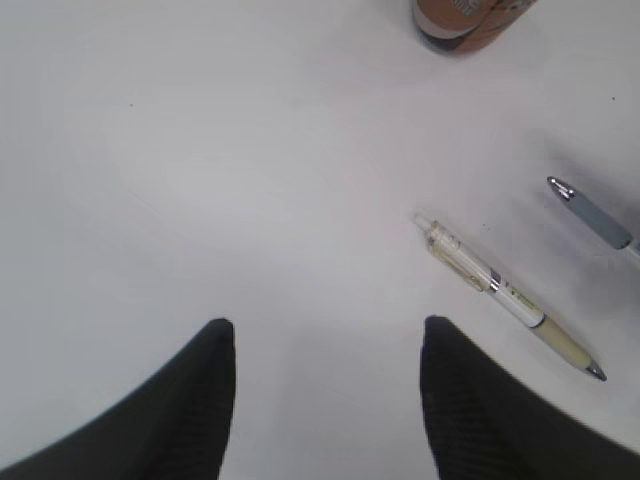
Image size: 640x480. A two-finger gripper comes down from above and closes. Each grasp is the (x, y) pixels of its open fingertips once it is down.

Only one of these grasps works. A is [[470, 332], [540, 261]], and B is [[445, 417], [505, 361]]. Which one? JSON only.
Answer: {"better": "A", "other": "misses"}

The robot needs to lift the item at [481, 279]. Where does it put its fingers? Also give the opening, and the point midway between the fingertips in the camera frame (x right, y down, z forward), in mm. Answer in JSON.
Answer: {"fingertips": [[497, 326], [532, 281]], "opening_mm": 34, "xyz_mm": [115, 47, 292]}

